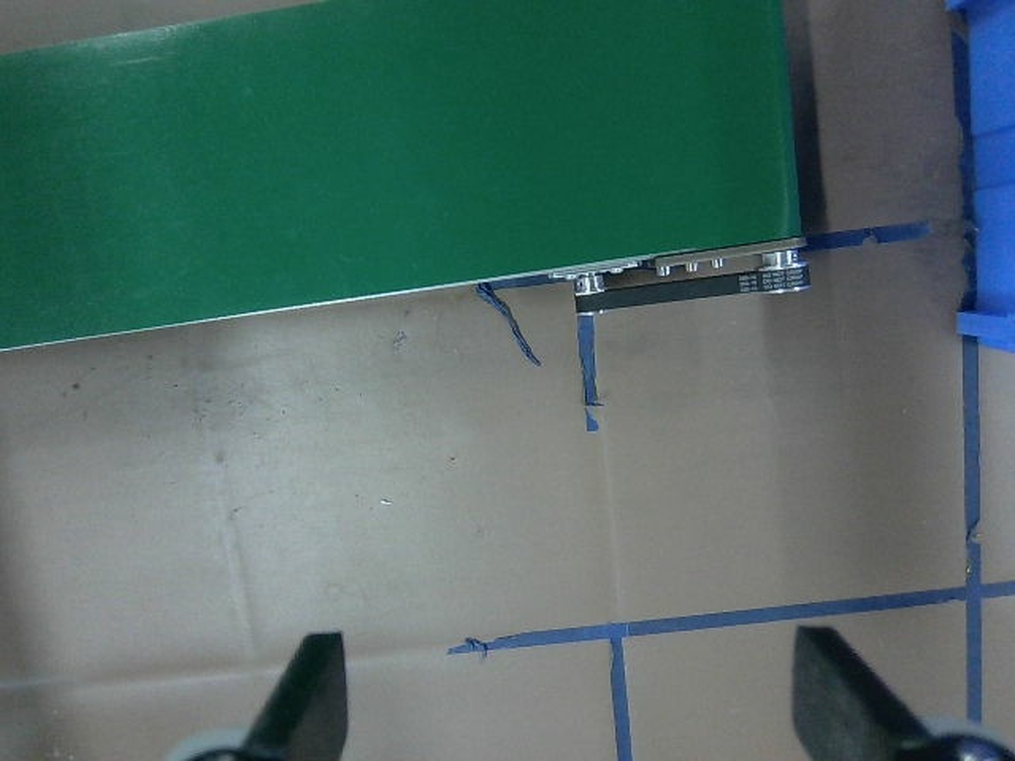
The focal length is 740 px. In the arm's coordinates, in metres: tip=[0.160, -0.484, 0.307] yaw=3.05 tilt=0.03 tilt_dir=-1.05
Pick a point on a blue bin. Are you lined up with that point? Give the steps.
Blue bin: at (992, 281)
Going straight down, the gripper lands at: (539, 427)
Error right in the image ≈ 0.269 m
Error up in the image ≈ 0.085 m
Image right, in the arm's axes = (cos(yaw), sin(yaw)) = (cos(3.05), sin(3.05)) = (-0.996, 0.091)
Image up, in the arm's axes = (-sin(yaw), cos(yaw)) = (-0.091, -0.996)
Move = error right × image right + error up × image up = 0.269 × (-0.996, 0.091) + 0.085 × (-0.091, -0.996) = (-0.276, -0.060) m
Goal = tip + move = (0.160, -0.484) + (-0.276, -0.060) = (-0.116, -0.544) m
Distance to move = √((-0.276)² + (-0.060)²) = 0.282 m
Lined up (within 0.02 m)? 0.282 ≥ 0.02, so no
